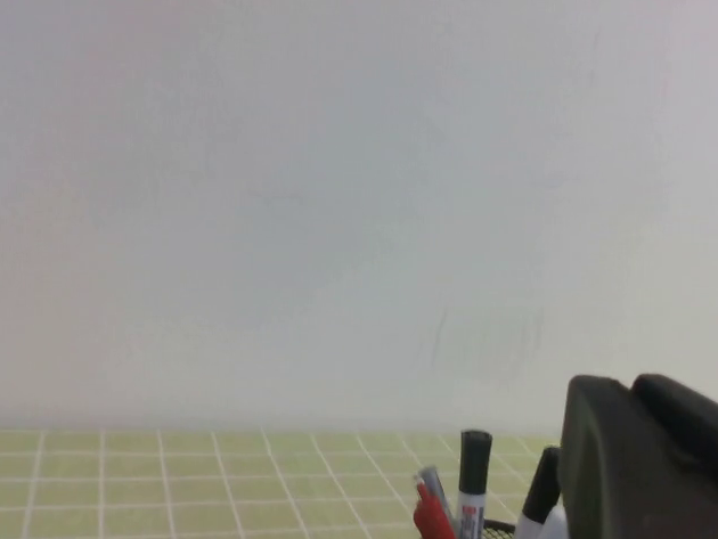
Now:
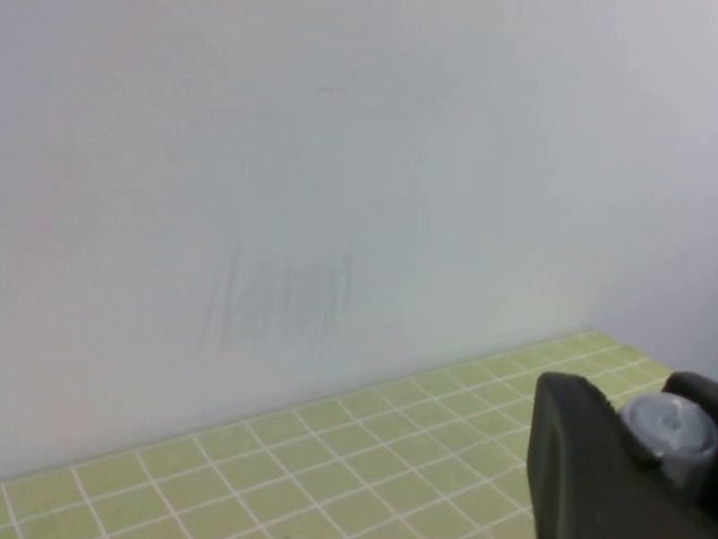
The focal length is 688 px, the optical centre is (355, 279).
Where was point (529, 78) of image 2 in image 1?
[717, 185]
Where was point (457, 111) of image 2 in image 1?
[648, 204]
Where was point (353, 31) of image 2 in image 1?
[565, 133]
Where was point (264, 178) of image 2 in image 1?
[482, 235]
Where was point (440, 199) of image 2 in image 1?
[627, 278]
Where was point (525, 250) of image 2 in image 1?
[708, 340]
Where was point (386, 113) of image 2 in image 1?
[586, 198]
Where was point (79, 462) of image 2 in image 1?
[314, 430]
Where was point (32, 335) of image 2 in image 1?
[304, 323]
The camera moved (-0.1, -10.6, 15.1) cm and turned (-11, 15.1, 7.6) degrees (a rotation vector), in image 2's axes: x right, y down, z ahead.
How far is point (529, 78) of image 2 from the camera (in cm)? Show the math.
Match in image 1: (717, 185)
Lens distortion: small
Corrected for the turn = (717, 185) rotated by (11, -15.1, -7.6) degrees = (498, 26)
Disparity in y = 26 - 78 = -52 px
Pixels from centre = 26 - 279 = -253 px
Depth = (focal length × move down - pixels from centre × move ahead) / disparity = (688 × (-10.6) - (-253) × 15.1) / (-52) = (-7292.8 - (-3820.3)) / (-52) = -3472.5 / (-52) = 66.8 cm
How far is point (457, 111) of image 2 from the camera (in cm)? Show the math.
Match in image 1: (648, 204)
Lens distortion: small
Corrected for the turn = (648, 204) rotated by (11, -15.1, -7.6) degrees = (439, 50)
Disparity in y = 50 - 111 = -61 px
Pixels from centre = 50 - 279 = -229 px
Depth = (focal length × move down - pixels from centre × move ahead) / disparity = (688 × (-10.6) - (-229) × 15.1) / (-61) = (-7292.8 - (-3457.9)) / (-61) = -3834.9 / (-61) = 62.9 cm
